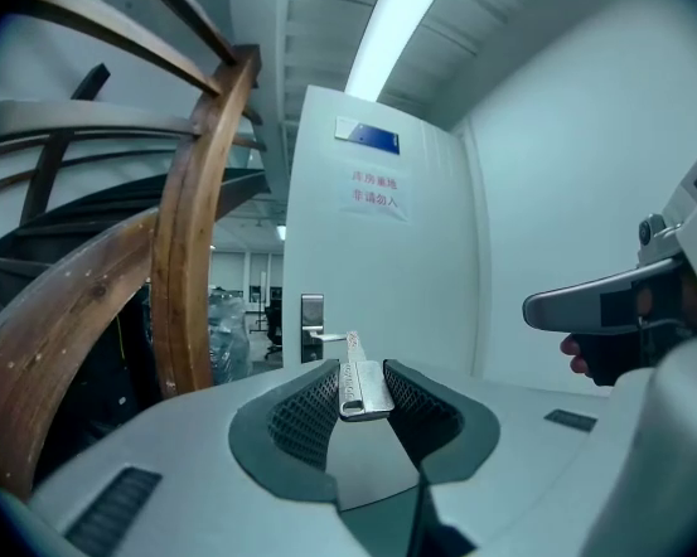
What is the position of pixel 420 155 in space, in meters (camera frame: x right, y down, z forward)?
(0.314, -0.545, 0.714)

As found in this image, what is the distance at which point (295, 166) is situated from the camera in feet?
1.852

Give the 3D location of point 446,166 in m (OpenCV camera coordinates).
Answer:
(0.468, -0.535, 0.761)

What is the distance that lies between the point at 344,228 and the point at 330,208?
0.266 feet

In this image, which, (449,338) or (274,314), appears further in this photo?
(274,314)

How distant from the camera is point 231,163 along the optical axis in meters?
2.180

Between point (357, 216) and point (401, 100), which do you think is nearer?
point (357, 216)

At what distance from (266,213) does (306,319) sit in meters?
2.882

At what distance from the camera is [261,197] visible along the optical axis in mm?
2365

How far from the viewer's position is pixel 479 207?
773mm

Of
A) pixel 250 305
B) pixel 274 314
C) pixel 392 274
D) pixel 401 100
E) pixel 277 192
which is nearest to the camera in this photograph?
pixel 392 274

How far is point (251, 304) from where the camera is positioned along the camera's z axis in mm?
3243

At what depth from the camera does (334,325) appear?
603 millimetres

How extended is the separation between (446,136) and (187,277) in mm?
1275

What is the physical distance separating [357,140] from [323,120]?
0.501 feet

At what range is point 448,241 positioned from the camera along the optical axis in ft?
2.448

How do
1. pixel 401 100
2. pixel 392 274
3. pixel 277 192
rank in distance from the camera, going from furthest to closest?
pixel 277 192
pixel 401 100
pixel 392 274

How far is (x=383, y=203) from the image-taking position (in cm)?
65.6

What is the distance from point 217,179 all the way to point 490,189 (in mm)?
1165

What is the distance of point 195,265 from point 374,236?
604 mm

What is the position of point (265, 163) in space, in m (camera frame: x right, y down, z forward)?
(-0.809, -1.094, 1.574)

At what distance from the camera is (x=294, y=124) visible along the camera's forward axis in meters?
1.176

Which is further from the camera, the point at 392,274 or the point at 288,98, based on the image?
the point at 288,98
